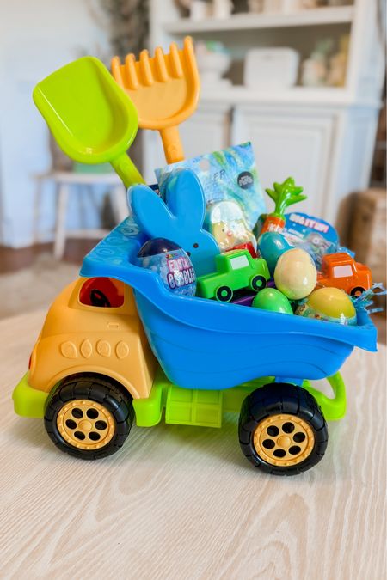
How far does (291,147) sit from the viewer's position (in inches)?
59.7

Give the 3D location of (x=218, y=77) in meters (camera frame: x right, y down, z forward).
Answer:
(0.08, -0.72, 1.65)

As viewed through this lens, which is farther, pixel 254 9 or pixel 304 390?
pixel 254 9

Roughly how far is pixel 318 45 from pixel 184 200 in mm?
1288

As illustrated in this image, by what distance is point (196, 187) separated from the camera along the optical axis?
497mm

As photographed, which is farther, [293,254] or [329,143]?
[329,143]

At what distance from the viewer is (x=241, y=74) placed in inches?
70.7

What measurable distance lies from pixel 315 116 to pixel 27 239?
118cm

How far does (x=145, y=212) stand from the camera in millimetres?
483

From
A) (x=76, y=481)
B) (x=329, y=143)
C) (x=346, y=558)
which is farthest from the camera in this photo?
(x=329, y=143)

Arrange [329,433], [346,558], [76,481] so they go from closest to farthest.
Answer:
1. [346,558]
2. [76,481]
3. [329,433]

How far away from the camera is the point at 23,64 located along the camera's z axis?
1.73 m

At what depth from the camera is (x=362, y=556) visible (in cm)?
37

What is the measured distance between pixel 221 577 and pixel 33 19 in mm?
1891

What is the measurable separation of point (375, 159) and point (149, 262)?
1458 mm

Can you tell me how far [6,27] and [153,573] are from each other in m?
1.81

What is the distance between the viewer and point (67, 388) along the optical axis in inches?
17.9

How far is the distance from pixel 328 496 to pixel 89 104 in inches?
18.0

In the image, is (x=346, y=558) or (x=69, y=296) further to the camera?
(x=69, y=296)

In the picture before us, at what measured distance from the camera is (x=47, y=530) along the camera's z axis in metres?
0.39

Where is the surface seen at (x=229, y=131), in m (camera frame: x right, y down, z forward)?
(0.12, -0.53, 1.63)

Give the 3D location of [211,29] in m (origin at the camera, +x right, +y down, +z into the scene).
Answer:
(0.06, -0.85, 1.58)

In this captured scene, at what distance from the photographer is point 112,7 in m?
1.94
